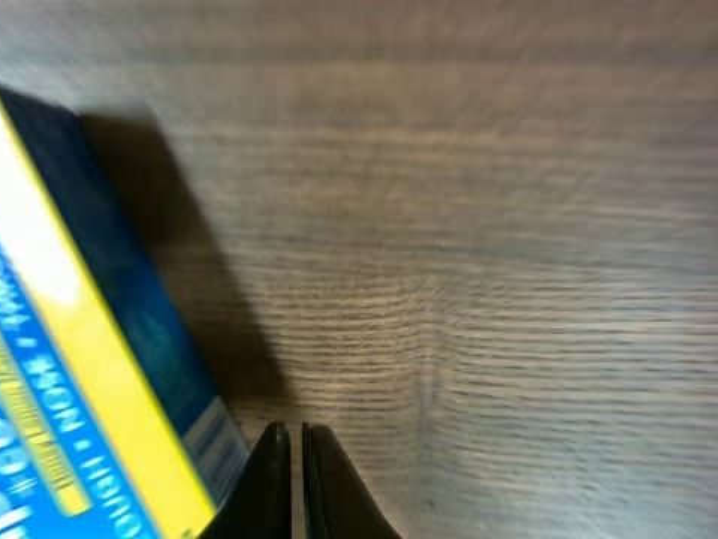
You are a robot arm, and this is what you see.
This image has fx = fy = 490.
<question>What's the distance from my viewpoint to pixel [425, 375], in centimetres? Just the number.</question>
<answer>11.4</answer>
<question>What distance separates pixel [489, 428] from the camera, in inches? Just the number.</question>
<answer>4.5</answer>
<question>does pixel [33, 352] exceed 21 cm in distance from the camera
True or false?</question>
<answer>false</answer>
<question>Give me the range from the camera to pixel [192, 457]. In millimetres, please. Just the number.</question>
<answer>90</answer>
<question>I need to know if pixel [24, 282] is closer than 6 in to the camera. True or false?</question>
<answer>true</answer>
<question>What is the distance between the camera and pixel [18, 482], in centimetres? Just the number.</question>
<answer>8.7</answer>
